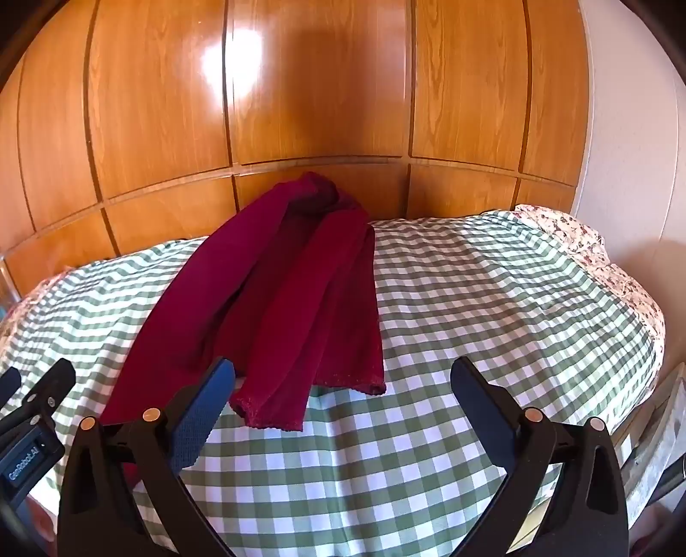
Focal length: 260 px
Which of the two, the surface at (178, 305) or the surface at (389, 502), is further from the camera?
the surface at (178, 305)

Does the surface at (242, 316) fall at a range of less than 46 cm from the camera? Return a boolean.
true

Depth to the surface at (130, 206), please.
48.2 cm

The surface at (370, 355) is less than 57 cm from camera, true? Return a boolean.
true

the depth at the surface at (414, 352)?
27.8 cm

